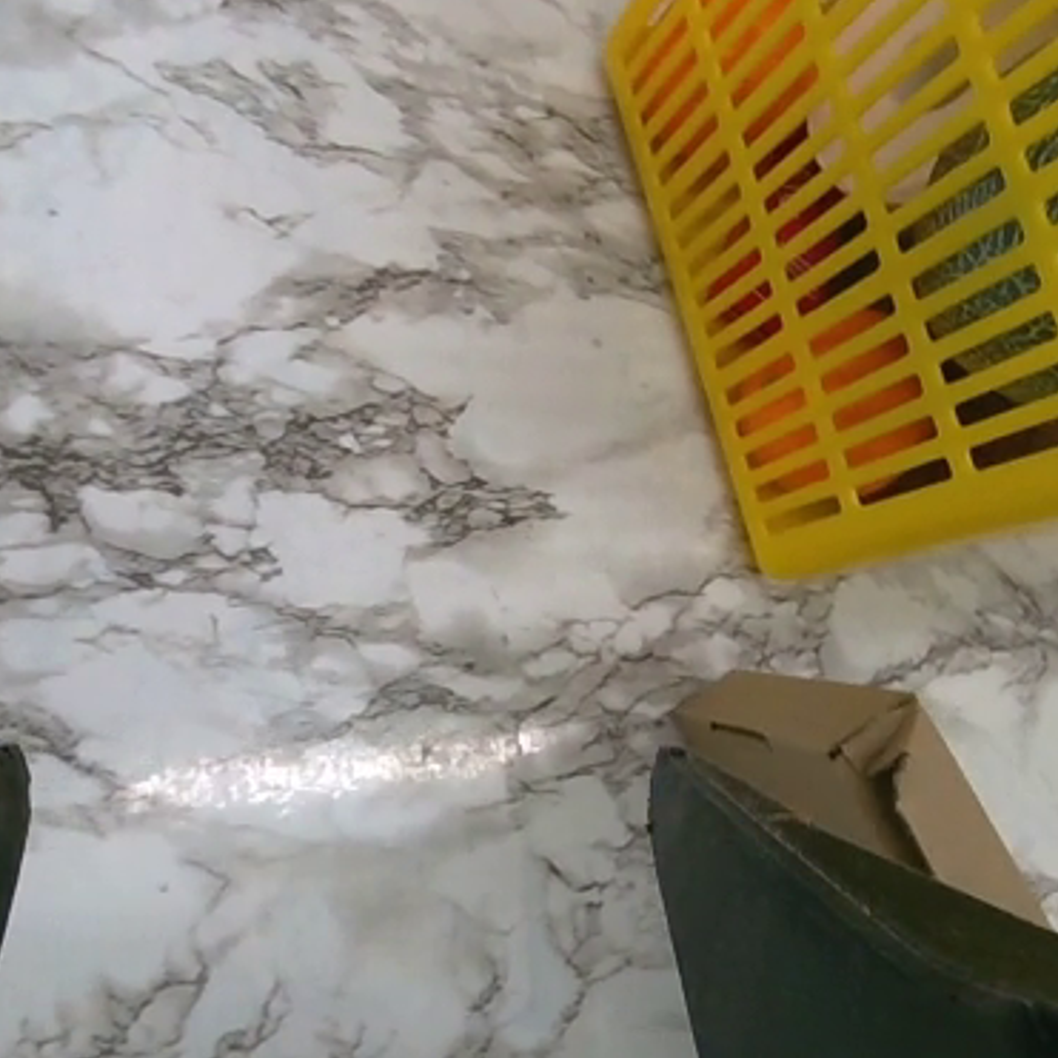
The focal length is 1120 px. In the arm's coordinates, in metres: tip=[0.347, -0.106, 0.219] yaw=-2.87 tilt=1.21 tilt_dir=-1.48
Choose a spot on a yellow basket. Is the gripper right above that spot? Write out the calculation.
Yellow basket: pixel (965, 178)
Going straight down, the gripper lands at: (57, 877)
Error right in the image ≈ 0.229 m
Error up in the image ≈ 0.207 m
Image right, in the arm's axes = (cos(yaw), sin(yaw)) = (cos(-2.87), sin(-2.87)) = (-0.963, -0.268)
Image up, in the arm's axes = (-sin(yaw), cos(yaw)) = (0.268, -0.963)
Move = error right × image right + error up × image up = 0.229 × (-0.963, -0.268) + 0.207 × (0.268, -0.963) = (-0.165, -0.261) m
New position = tip + move = (0.347, -0.106) + (-0.165, -0.261) = (0.182, -0.367) m
Distance to move = √((-0.165)² + (-0.261)²) = 0.309 m
Lined up (within 0.02 m)? 0.309 ≥ 0.02, so no
